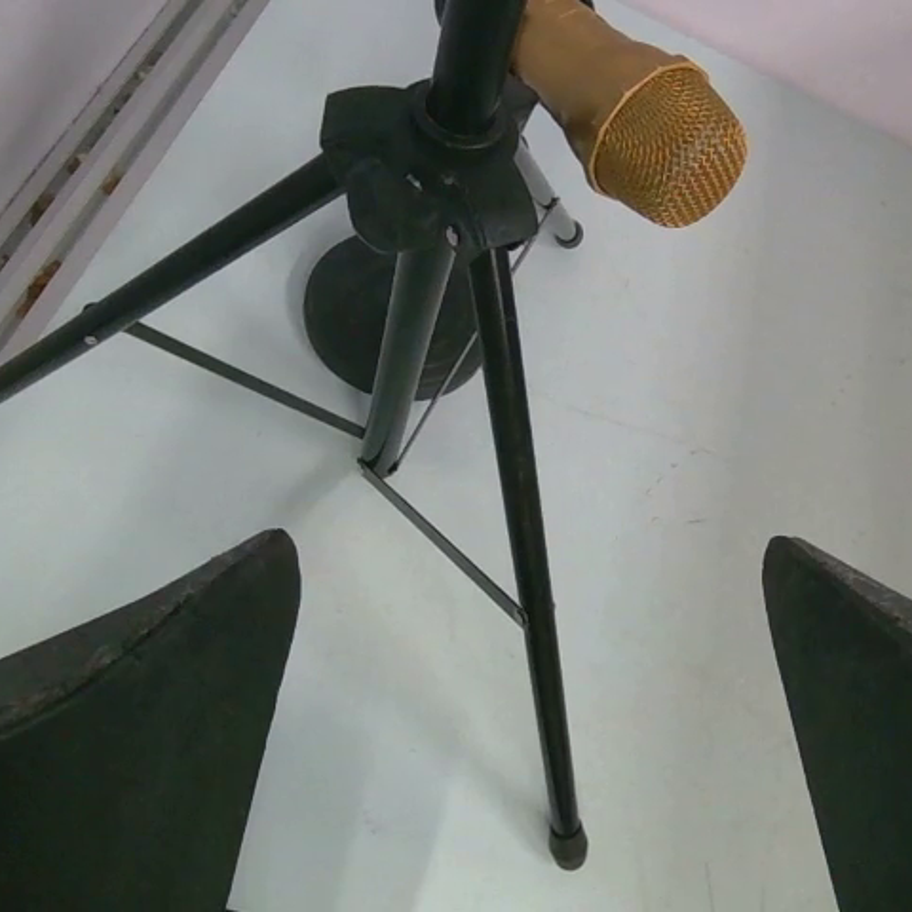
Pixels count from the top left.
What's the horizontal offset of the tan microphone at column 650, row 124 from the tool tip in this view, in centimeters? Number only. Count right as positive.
4
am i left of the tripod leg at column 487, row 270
Nope
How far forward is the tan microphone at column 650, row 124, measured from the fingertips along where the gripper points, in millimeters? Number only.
160
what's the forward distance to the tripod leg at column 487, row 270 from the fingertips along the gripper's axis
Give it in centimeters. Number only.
11
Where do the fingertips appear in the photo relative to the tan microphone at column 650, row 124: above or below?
Below
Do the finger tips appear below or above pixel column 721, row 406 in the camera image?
Below
